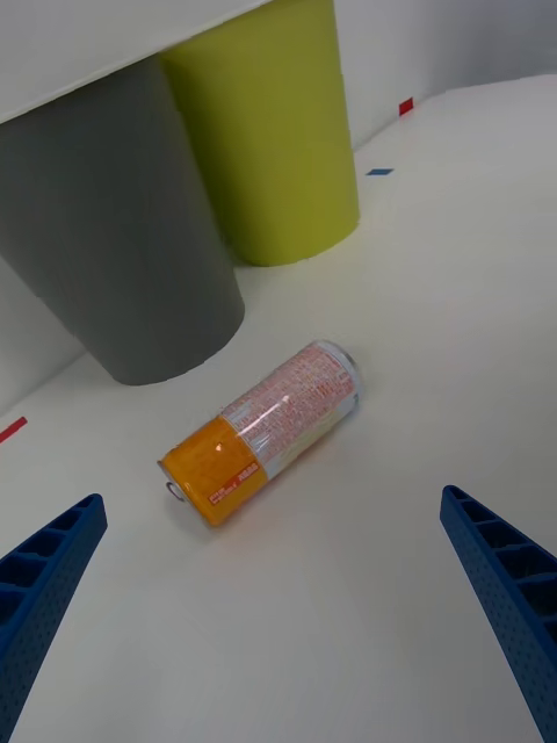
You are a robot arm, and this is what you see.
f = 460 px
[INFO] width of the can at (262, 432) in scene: 5.1 cm
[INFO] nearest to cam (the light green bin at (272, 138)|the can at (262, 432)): the can
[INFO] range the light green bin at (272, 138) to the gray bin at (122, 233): 18.4 cm
